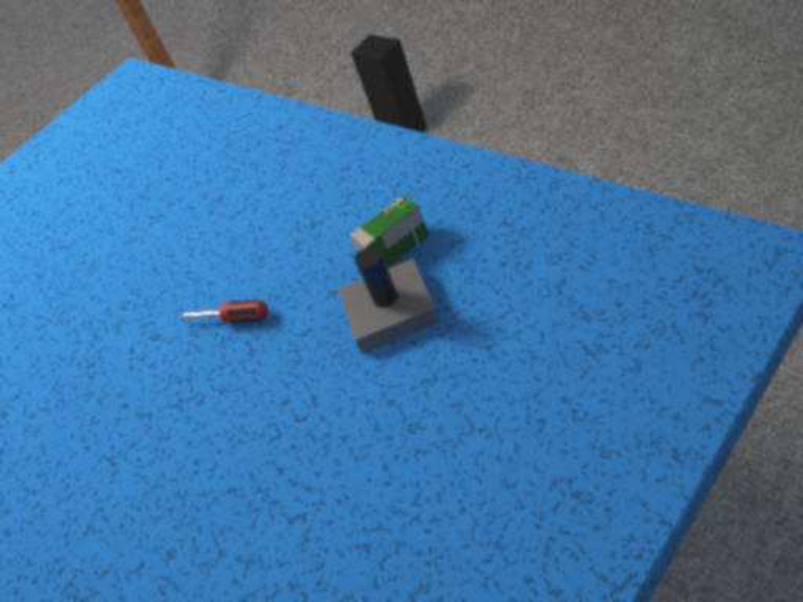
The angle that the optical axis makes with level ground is 46 degrees.
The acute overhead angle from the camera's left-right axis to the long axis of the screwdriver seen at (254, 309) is 8 degrees.
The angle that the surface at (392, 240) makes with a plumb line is 0 degrees.
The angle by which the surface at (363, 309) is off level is 1 degree.
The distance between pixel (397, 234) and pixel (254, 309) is 14.0 centimeters.
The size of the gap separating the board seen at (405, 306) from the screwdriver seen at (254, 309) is 6.9 centimeters.
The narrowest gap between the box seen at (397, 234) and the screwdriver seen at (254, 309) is 9.2 centimeters.
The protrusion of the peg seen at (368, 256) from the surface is 5.0 centimeters.
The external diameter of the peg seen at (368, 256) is 2.2 centimeters.
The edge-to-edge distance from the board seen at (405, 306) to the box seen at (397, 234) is 1.5 centimeters.
